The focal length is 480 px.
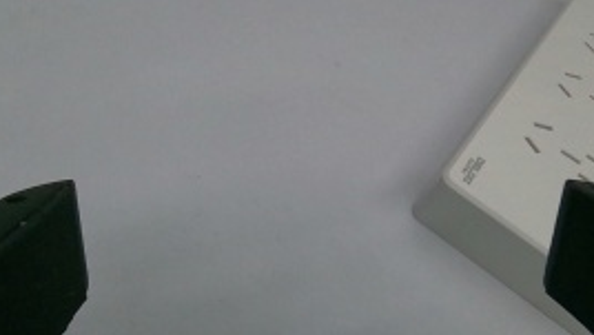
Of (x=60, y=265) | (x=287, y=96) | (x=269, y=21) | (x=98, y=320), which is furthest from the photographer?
(x=269, y=21)

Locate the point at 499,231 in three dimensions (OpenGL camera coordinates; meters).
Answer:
(0.068, -0.022, -0.162)

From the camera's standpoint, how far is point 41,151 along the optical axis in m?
0.162

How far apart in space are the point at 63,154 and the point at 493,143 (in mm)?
154

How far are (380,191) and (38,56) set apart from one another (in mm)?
143

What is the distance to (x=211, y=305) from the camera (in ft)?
0.475

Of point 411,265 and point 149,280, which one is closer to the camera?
point 149,280

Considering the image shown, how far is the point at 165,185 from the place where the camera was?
0.166 meters

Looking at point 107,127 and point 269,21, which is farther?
point 269,21

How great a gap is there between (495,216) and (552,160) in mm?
41

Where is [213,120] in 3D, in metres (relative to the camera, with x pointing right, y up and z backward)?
(-0.032, 0.018, -0.188)

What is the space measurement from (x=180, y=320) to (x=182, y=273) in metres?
0.015

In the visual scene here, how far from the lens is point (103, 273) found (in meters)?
0.143

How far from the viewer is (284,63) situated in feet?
0.715

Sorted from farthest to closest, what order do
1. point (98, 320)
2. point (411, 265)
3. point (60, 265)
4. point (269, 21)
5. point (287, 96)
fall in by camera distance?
point (269, 21), point (287, 96), point (411, 265), point (98, 320), point (60, 265)

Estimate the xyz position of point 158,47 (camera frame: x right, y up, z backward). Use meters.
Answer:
(-0.059, 0.050, -0.205)

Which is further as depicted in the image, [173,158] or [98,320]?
[173,158]

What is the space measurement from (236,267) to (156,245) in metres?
0.027

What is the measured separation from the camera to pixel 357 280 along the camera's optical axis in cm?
16.1

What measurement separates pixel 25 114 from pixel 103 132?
0.028 metres

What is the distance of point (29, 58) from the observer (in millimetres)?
185

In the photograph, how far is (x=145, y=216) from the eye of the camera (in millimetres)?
157

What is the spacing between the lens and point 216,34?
8.60 inches
